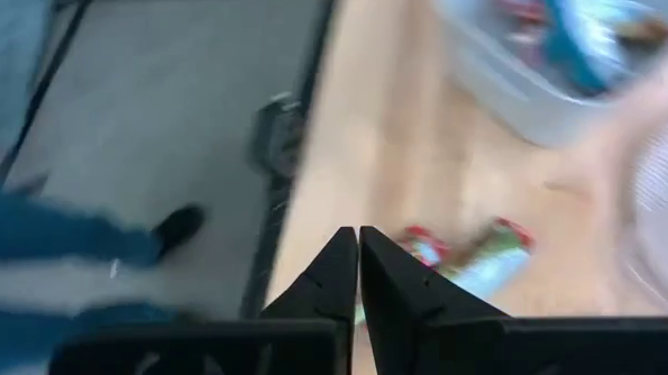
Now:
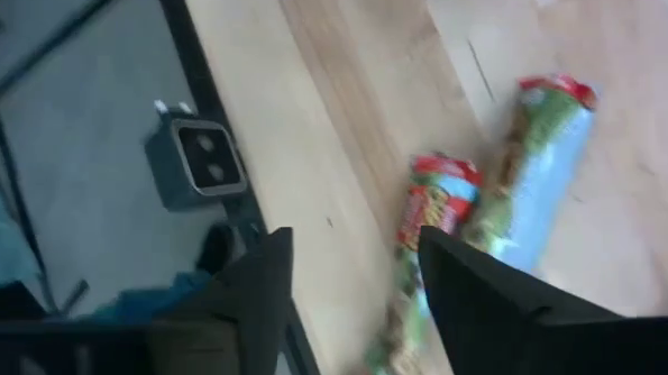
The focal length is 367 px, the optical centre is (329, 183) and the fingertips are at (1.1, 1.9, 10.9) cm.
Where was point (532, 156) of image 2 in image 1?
[482, 257]
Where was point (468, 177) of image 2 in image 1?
[438, 250]
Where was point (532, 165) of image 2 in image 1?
[479, 263]
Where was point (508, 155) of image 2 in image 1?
[468, 250]
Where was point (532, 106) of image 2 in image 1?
[496, 232]
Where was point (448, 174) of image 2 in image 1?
[428, 242]
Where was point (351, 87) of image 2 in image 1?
[397, 160]
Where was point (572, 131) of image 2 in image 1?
[510, 258]
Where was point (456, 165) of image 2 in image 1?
[434, 240]
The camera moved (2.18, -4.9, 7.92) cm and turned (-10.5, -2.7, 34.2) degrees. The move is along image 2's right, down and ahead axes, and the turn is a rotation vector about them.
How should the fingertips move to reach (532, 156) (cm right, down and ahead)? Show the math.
Same point in image 1: (482, 257)
Lens distortion: small
With the camera's turn undone = (482, 257) rotated by (10.5, 2.7, -34.2) degrees = (498, 88)
Shift in y = 88 - 156 = -68 px
Pixels from centre = 88 - 183 = -95 px
Depth = (focal length * move down - pixels from centre * move ahead) / shift = (367 * (-4.9) - (-95) * 7.92) / (-68) = (-1798.3 - (-752.4)) / (-68) = -1045.9 / (-68) = 15.4 cm
Right of the camera = (x - centre x) * depth / focal length = (532 - 329) * 15.4 / 367 = 8.5 cm
Down from the camera = (y - centre y) * depth / focal length = (156 - 183) * 15.4 / 367 = -1.1 cm
From the fingertips = (right, down, depth) - fingertips = (8.5, -1.1, 15.4) - (1.1, 1.9, 10.9) = (7.4, -3.0, 4.5) cm
If I closed now, would that point be between the fingertips? no
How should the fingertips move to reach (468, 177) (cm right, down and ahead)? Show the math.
Same point in image 1: (438, 250)
Lens distortion: small
With the camera's turn undone = (438, 250) rotated by (10.5, 2.7, -34.2) degrees = (456, 108)
Shift in y = 108 - 177 = -69 px
Pixels from centre = 108 - 183 = -75 px
Depth = (focal length * move down - pixels from centre * move ahead) / shift = (367 * (-4.9) - (-75) * 7.92) / (-69) = (-1798.3 - (-594)) / (-69) = -1204.3 / (-69) = 17.5 cm
Right of the camera = (x - centre x) * depth / focal length = (468 - 329) * 17.5 / 367 = 6.6 cm
Down from the camera = (y - centre y) * depth / focal length = (177 - 183) * 17.5 / 367 = -0.3 cm
From the fingertips = (right, down, depth) - fingertips = (6.6, -0.3, 17.5) - (1.1, 1.9, 10.9) = (5.5, -2.2, 6.6) cm
If I closed now, would that point be between the fingertips? no
